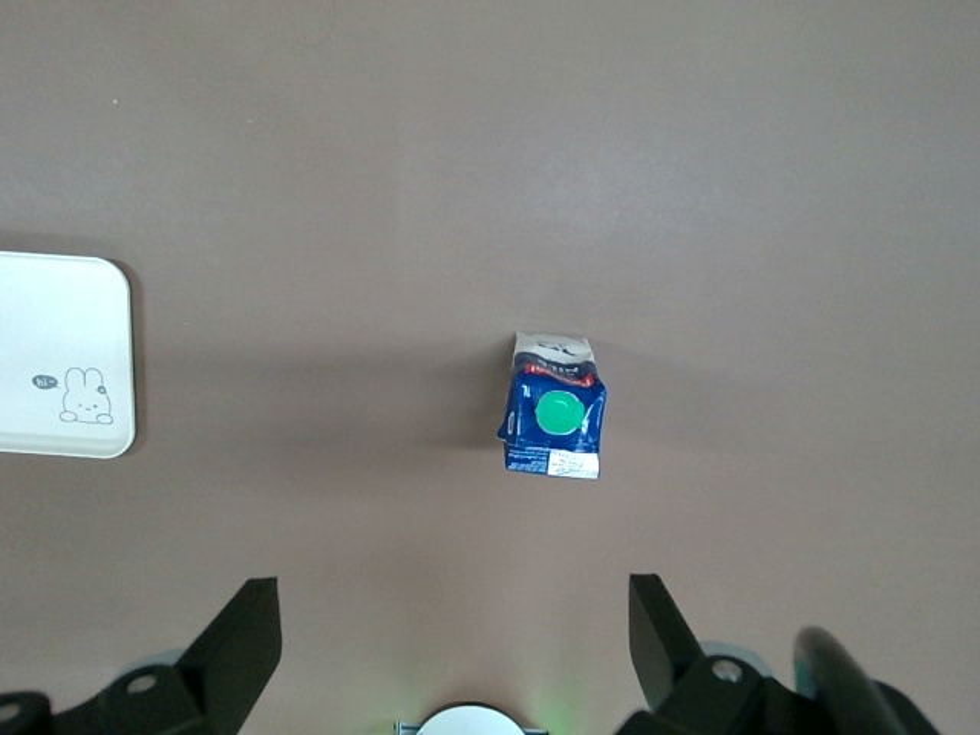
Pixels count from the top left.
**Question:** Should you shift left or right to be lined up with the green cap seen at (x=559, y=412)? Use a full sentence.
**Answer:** For alignment with the green cap seen at (x=559, y=412), the direction of travel is right.

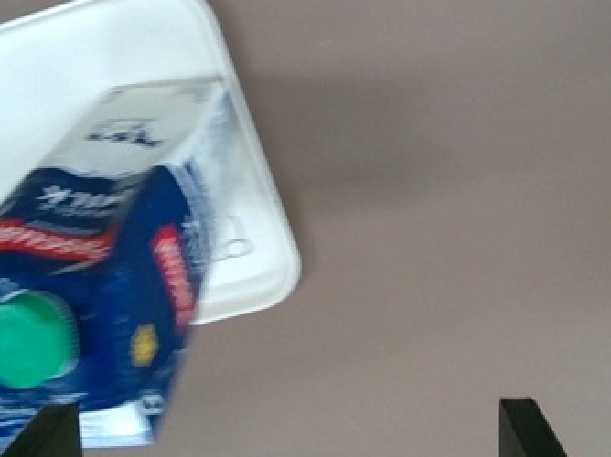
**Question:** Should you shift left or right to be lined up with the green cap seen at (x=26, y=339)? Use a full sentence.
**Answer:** For alignment with the green cap seen at (x=26, y=339), the direction of travel is left.

